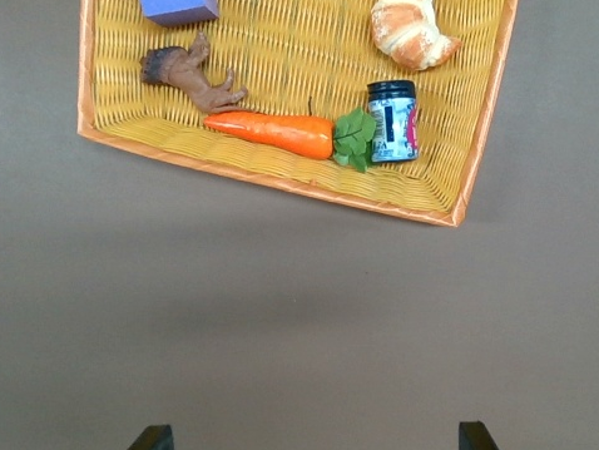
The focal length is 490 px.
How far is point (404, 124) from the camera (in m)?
0.474
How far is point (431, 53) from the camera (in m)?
0.465
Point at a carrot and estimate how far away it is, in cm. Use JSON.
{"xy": [306, 136], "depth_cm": 49.4}
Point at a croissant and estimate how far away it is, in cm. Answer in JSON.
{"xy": [406, 35], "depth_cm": 45.5}
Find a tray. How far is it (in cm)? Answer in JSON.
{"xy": [292, 26], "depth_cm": 49.9}
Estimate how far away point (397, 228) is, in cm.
53.0
